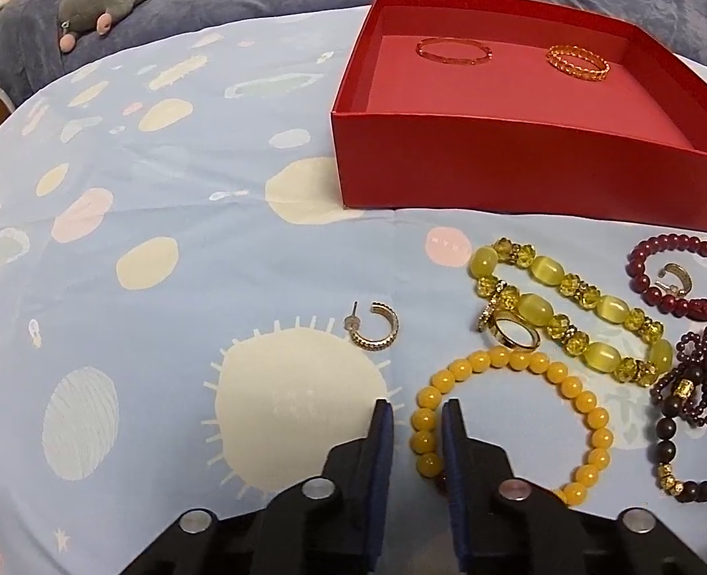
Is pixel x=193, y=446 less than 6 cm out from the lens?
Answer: no
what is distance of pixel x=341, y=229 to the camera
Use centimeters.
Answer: 17.5 cm
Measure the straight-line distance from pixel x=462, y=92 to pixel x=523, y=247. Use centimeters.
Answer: 14.4 cm
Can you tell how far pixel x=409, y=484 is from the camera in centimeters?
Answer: 11.2 cm
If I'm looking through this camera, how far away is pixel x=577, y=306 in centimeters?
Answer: 14.3 cm
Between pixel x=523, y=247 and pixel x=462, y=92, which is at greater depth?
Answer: pixel x=462, y=92
